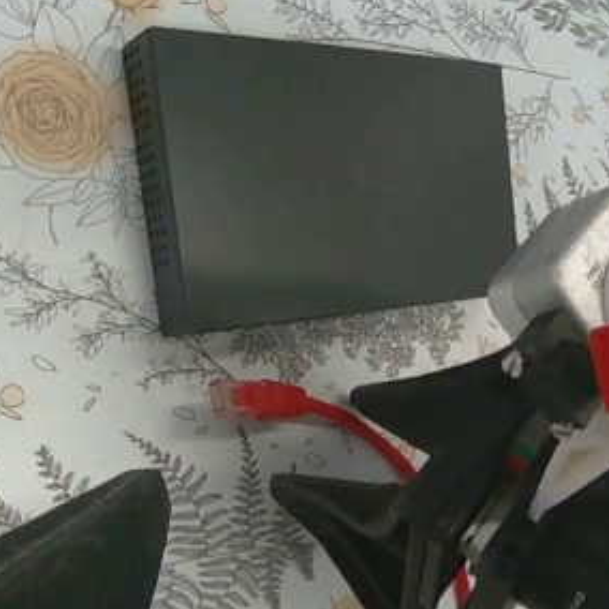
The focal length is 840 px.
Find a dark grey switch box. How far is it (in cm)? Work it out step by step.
Location: (327, 181)
Edges: (309, 45), (343, 311)
Apparent size = sqrt((343 - 309)^2 + (311 - 45)^2) = 268 px
True size: about 9.6 cm
Distance = focal length * true size / apparent size = 840 * 9.6 / 268 = 30.1 cm
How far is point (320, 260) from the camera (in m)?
0.308
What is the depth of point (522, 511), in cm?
22.5
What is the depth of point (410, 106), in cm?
33.1
